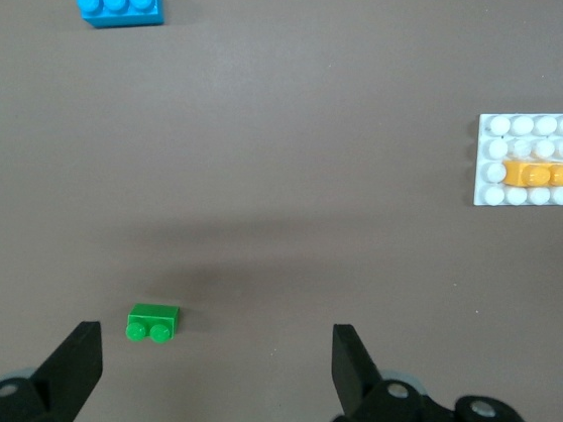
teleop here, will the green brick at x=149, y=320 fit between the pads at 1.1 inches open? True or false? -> False.
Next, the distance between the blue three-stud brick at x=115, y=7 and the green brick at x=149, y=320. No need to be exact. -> 16 inches.
